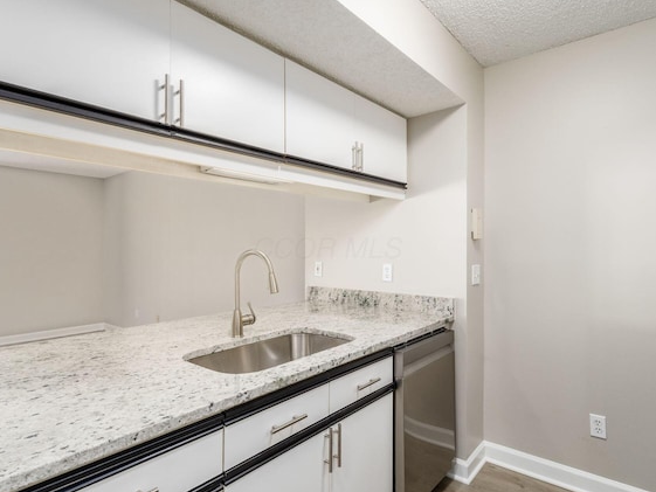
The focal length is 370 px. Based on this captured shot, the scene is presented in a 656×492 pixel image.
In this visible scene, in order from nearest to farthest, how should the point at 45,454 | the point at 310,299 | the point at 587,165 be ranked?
1. the point at 45,454
2. the point at 587,165
3. the point at 310,299

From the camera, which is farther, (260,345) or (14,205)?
(14,205)

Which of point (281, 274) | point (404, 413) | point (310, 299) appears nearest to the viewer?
point (404, 413)

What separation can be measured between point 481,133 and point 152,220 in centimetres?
259

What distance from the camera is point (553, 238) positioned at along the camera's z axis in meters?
2.16

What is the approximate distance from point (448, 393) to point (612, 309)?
97cm

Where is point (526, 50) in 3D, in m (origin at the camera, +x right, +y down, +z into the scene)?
(1.16, -1.14, 2.19)

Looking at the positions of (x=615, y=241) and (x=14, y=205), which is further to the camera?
(x=14, y=205)

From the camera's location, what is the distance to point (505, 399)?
2.31 meters

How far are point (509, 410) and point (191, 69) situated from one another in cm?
248

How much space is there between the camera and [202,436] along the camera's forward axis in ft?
3.02

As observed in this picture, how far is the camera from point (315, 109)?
1.70m

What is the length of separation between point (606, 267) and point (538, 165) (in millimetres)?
674

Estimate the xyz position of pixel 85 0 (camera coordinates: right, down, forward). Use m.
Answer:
(-0.64, -0.65, 0.99)

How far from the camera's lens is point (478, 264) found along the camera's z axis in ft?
7.60

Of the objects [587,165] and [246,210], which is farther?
[246,210]

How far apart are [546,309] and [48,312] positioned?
441cm

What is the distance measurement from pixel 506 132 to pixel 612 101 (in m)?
0.53

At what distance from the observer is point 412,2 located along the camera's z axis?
168 centimetres

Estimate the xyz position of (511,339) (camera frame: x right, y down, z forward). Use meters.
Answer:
(1.13, 0.58, 2.30)

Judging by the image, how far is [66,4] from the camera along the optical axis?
0.96 metres

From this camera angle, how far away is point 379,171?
2.12 m

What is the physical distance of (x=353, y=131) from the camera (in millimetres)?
1914
